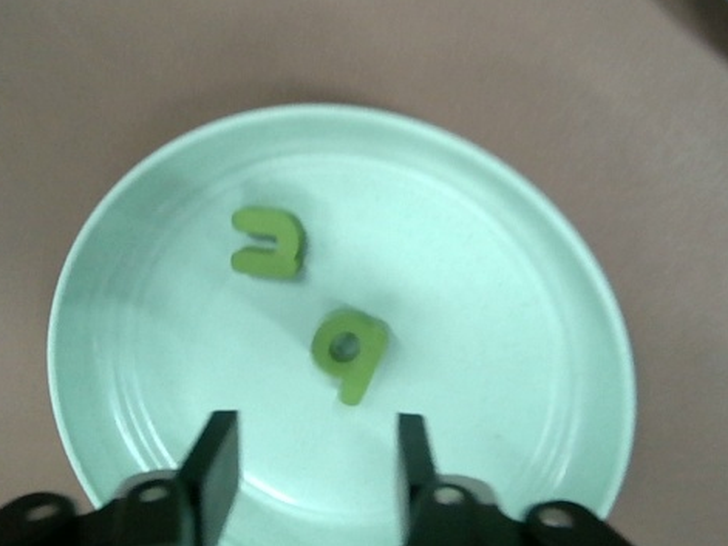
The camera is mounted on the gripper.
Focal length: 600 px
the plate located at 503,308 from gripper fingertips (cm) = 8.3
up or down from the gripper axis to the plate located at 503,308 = up
